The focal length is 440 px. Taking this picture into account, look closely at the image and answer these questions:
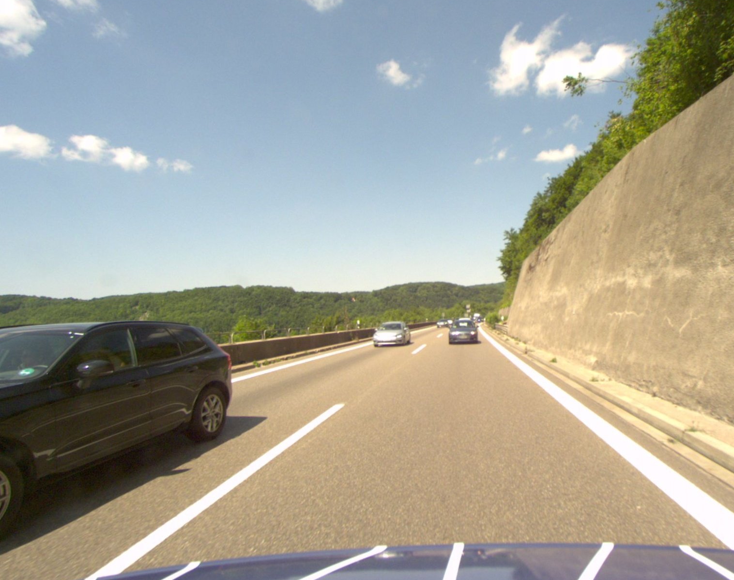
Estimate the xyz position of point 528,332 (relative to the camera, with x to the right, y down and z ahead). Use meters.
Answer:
(8.26, 2.14, 21.03)

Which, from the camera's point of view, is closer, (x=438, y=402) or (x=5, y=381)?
(x=5, y=381)

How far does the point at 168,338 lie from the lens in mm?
6316

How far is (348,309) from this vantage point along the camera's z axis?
160 feet

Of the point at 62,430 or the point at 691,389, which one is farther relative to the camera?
the point at 691,389

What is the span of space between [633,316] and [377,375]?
7.50 meters

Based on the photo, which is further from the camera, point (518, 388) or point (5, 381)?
point (518, 388)

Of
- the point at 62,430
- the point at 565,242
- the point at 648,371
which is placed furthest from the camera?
the point at 565,242

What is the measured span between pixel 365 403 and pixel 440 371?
15.8ft

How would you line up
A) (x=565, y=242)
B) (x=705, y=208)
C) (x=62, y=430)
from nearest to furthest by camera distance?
(x=62, y=430)
(x=705, y=208)
(x=565, y=242)

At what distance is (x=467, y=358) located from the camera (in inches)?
663

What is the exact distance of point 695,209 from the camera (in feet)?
21.0

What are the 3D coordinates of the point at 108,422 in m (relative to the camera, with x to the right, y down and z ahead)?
(-2.41, 1.32, 4.84)

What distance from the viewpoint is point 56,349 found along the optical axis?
16.2 ft

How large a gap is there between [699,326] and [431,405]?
4716 millimetres

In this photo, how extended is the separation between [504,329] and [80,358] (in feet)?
105

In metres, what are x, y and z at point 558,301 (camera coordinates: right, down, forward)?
(7.31, 0.40, 15.64)

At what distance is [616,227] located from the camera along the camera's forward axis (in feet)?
34.7

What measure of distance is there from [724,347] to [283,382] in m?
10.8

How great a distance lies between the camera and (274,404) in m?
9.62

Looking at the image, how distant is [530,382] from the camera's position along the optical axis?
392 inches

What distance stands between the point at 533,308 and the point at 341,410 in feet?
52.0

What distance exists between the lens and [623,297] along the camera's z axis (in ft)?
28.6
